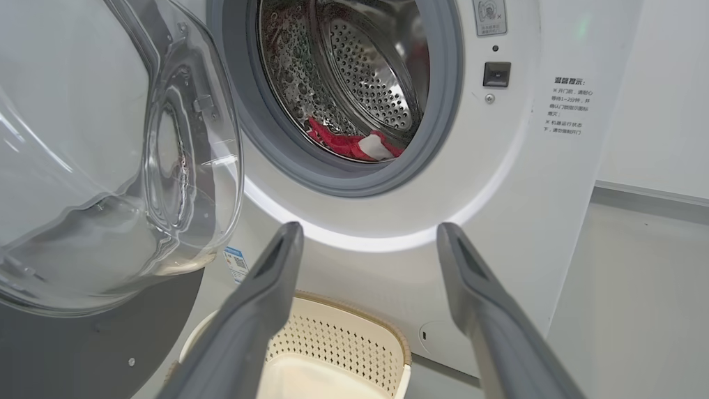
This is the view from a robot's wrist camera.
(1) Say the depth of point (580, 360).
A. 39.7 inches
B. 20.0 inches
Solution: B.
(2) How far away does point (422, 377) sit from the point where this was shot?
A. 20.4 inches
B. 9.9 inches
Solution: A.
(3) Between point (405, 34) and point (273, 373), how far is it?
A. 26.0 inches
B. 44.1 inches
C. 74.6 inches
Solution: A.
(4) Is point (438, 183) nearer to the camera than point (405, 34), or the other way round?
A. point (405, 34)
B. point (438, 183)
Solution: B.
